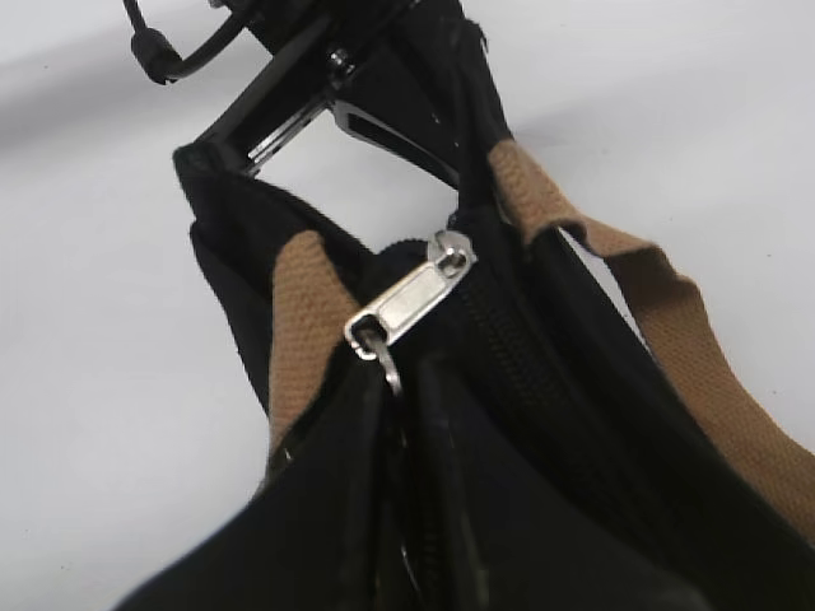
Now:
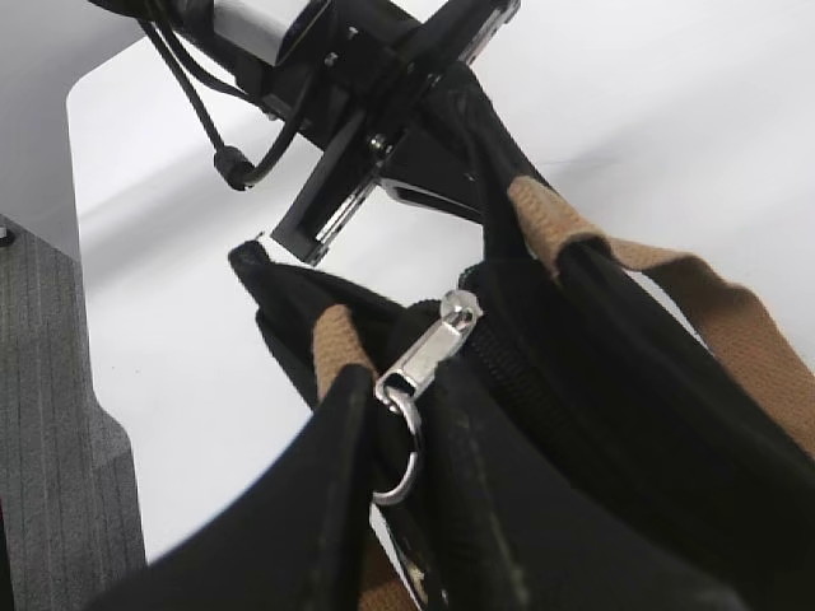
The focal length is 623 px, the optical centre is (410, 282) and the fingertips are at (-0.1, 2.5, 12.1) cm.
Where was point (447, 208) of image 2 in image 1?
[401, 149]
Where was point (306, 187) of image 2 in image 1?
[245, 94]
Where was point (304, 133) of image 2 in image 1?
[253, 28]
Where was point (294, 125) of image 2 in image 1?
[245, 16]
